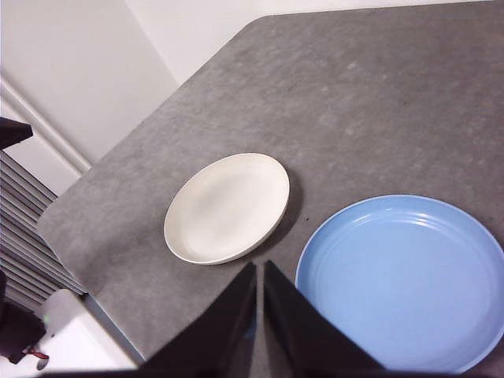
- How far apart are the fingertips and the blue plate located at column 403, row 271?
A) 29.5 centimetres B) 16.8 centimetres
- A
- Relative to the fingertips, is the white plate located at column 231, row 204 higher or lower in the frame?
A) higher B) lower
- A
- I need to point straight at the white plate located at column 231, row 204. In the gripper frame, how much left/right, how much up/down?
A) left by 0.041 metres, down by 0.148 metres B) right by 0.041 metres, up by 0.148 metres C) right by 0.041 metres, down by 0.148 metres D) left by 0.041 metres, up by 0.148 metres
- A
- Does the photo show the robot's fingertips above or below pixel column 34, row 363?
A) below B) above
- B
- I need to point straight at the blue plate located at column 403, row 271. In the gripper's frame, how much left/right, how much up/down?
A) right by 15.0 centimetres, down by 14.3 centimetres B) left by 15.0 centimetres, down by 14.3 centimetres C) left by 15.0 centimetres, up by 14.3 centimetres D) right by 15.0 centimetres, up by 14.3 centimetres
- A
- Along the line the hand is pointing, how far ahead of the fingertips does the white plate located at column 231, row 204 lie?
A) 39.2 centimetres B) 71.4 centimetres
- A
